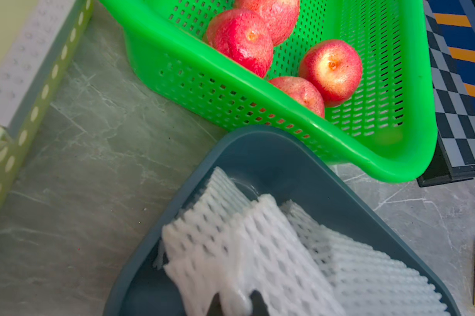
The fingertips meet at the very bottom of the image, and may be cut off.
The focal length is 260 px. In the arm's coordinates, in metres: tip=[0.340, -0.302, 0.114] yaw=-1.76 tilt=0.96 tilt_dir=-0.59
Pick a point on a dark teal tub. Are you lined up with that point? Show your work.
Dark teal tub: at (278, 156)
Spot straight below the gripper: (239, 305)
Gap right in the image ≈ 0.056 m
Gap up in the image ≈ 0.082 m
Image right, in the arm's axes = (cos(yaw), sin(yaw)) = (cos(-1.76), sin(-1.76)) = (-0.188, -0.982)
Image up, in the arm's axes = (-sin(yaw), cos(yaw)) = (0.982, -0.188)
Move = gap right × image right + gap up × image up = 0.056 × (-0.188, -0.982) + 0.082 × (0.982, -0.188) = (0.070, -0.070) m
Target = tip + move = (0.340, -0.302) + (0.070, -0.070) = (0.410, -0.372) m
Distance to move = √(0.070² + (-0.070)²) = 0.099 m
Lined up (within 0.02 m)? 0.099 ≥ 0.02, so no
